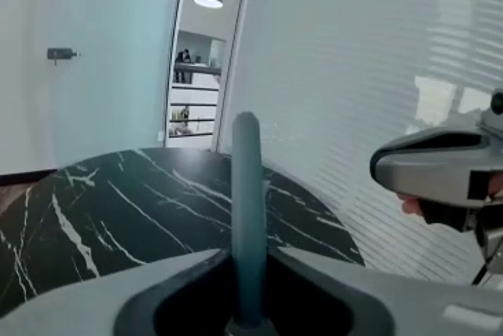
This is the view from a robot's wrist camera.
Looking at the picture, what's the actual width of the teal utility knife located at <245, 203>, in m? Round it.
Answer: 0.02 m
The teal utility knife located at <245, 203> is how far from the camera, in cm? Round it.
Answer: 11 cm
